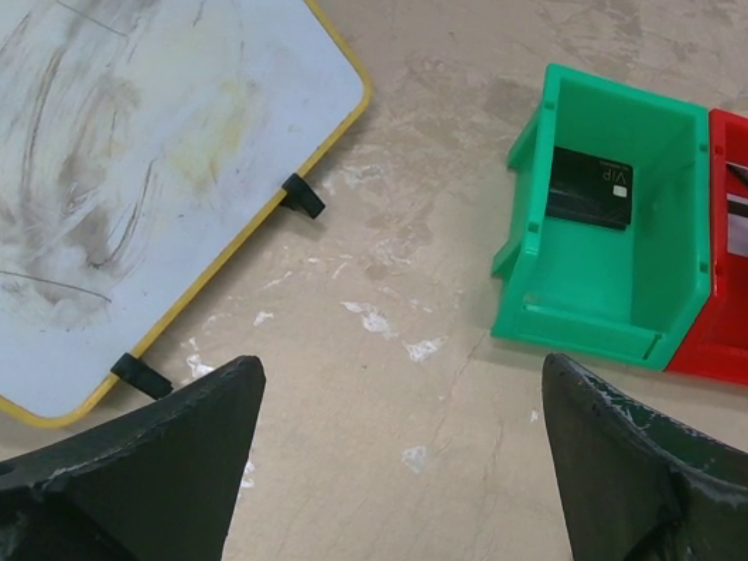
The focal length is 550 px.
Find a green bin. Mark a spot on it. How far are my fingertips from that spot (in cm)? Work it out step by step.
Where the fingertips would meet: pixel (400, 367), depth ~ 14.8 cm
Green bin: pixel (608, 290), depth ~ 40.7 cm
Ahead = object depth - fingertip depth = 40.7 - 14.8 = 25.9 cm
Right of the fingertips ~ 14.0 cm
Down from the fingertips ~ -1.3 cm
Straight-line distance = sqrt(ahead**2 + right**2 + down**2) = sqrt(25.9**2 + 14.0**2 + (-1.3)**2) = 29.5 cm
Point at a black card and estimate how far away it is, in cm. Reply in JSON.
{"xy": [588, 185], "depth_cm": 42.8}
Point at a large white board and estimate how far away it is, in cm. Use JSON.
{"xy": [159, 78], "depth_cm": 31.1}
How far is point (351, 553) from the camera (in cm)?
32.4
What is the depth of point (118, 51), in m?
0.30
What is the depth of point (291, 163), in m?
0.36
